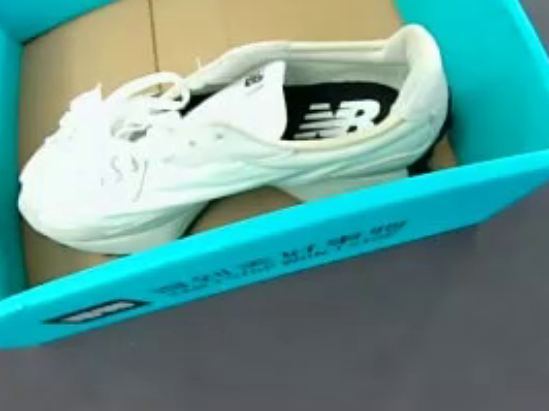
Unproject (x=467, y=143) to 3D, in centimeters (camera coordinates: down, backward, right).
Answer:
(-4.7, -28.1, 13.2)

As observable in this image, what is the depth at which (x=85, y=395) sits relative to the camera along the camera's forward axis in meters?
0.29

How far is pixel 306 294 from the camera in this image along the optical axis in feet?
0.97

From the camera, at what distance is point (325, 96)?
278 mm

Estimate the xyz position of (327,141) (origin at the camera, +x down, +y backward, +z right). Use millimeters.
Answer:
(-33, -220, 26)

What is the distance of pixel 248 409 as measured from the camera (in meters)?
0.28

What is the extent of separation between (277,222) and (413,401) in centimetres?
19.1

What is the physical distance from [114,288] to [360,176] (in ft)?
0.48

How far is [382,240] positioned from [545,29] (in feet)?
0.96

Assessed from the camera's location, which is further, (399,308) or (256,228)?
(399,308)

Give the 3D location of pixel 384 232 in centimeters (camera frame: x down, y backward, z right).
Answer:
(1.4, -23.2, 6.0)

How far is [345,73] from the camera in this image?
264 millimetres

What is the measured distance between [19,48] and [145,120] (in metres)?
0.26

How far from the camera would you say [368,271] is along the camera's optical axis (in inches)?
11.71

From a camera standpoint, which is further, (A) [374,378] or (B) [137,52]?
(B) [137,52]

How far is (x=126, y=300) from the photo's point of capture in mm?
225

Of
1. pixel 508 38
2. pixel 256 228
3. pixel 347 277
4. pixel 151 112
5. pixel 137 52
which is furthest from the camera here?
pixel 137 52

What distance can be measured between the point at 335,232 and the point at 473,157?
0.14m

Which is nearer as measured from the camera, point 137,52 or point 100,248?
point 100,248

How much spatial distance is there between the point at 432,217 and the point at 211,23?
254 mm

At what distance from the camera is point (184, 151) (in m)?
0.22

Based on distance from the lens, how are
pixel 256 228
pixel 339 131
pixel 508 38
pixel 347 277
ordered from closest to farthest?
1. pixel 256 228
2. pixel 508 38
3. pixel 339 131
4. pixel 347 277

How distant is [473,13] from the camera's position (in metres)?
0.23
